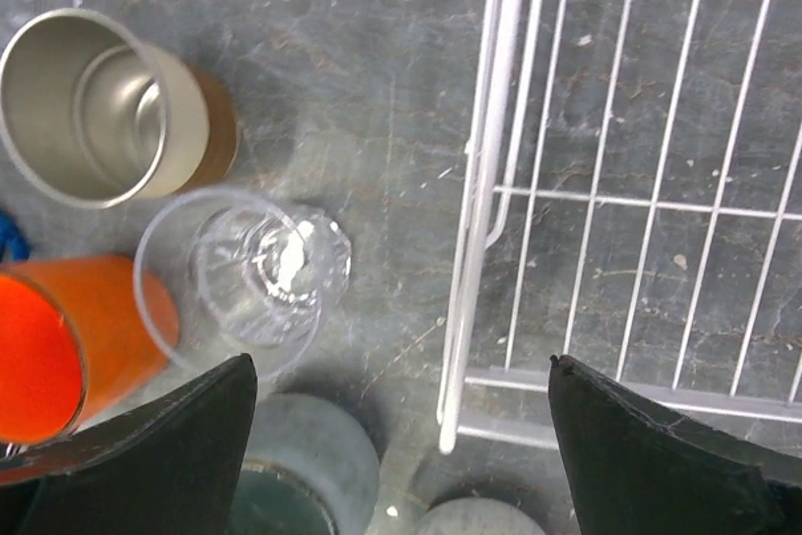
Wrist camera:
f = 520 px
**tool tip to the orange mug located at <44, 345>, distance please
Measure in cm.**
roughly 25.9 centimetres

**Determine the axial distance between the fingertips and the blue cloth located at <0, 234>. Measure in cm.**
15.7 centimetres.

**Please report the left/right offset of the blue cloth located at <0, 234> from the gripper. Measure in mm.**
Looks like 247 millimetres left.

